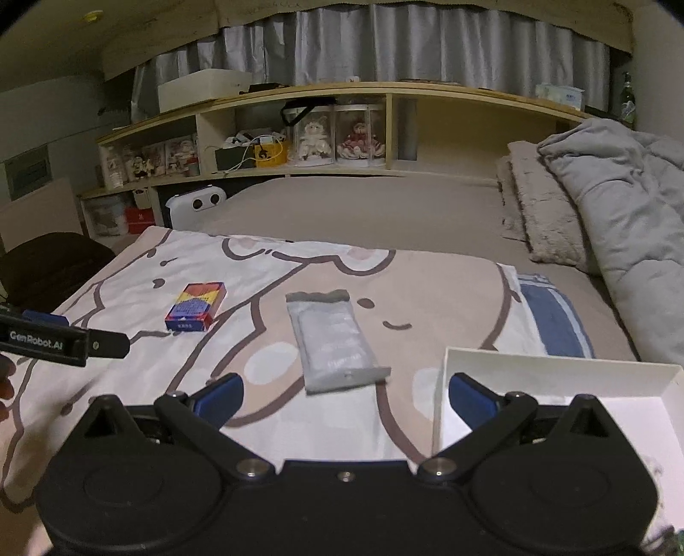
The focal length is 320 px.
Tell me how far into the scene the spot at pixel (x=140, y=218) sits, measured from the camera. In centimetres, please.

126 cm.

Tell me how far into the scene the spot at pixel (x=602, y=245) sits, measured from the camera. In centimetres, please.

41 cm.

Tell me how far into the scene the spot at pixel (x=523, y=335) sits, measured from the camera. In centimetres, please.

32 cm.

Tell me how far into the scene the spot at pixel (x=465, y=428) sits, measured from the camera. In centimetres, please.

24 cm.

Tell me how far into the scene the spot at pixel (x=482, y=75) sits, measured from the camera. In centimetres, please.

89 cm.

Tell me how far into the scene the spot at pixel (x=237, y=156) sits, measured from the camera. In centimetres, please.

107 cm.

